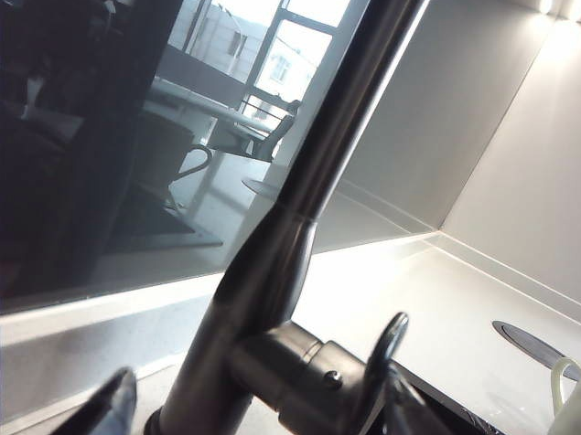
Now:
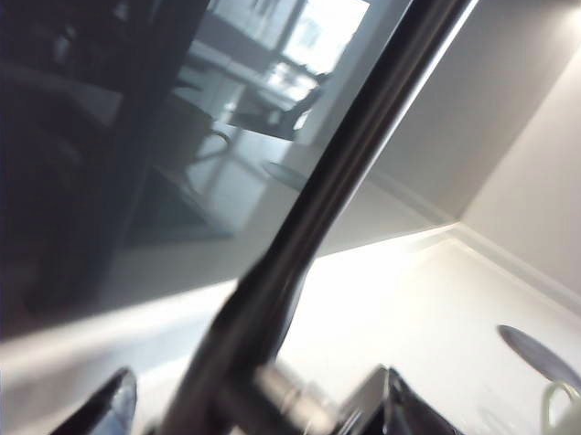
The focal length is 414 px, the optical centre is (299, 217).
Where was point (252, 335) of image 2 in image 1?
[265, 291]
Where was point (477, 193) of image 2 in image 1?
[453, 200]
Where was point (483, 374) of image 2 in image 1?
[487, 364]
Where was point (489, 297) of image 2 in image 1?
[478, 297]
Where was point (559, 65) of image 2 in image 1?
[517, 71]
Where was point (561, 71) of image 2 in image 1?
[519, 78]
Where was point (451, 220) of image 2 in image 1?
[432, 229]
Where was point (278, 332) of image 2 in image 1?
[292, 287]
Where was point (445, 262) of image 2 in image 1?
[431, 268]
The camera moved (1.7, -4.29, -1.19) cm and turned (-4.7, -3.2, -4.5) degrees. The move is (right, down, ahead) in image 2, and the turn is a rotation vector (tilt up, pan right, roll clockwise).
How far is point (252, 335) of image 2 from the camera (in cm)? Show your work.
In image 1: (265, 291)
Lens distortion: small
With the camera's turn undone = (265, 291) rotated by (4.7, 3.2, 4.5) degrees = (284, 254)
Parallax in y = 254 - 335 = -81 px
Pixels from centre = 254 - 217 = 37 px
Depth = (focal length · move down - pixels from centre · move ahead) / parallax = (414 · (-4.29) - 37 · (-1.19)) / (-81) = (-1776.06 - (-44.03)) / (-81) = -1732.03 / (-81) = 21.4 cm
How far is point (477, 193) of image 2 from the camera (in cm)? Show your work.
In image 1: (453, 200)
Lens distortion: small
With the camera's turn undone = (453, 200) rotated by (4.7, 3.2, 4.5) degrees = (483, 178)
Parallax in y = 178 - 193 = -15 px
Pixels from centre = 178 - 217 = -39 px
Depth = (focal length · move down - pixels from centre · move ahead) / parallax = (414 · (-4.29) - (-39) · (-1.19)) / (-15) = (-1776.06 - 46.41) / (-15) = -1822.47 / (-15) = 121.5 cm
